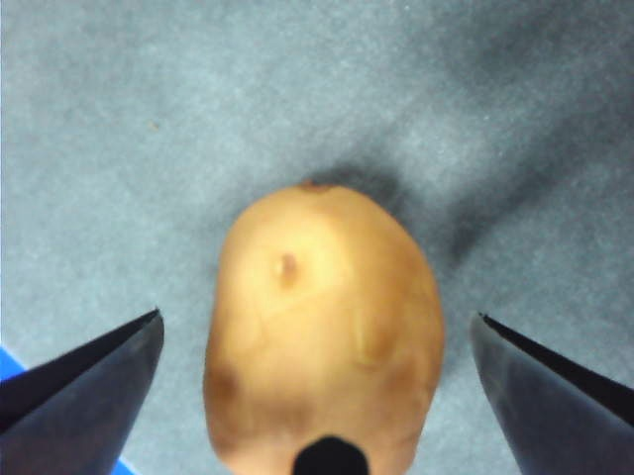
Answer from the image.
<question>Looking at this frame, how far are the fingertips from the potato?
[1] 1.2 cm [2] 2.4 cm</question>
<answer>2</answer>
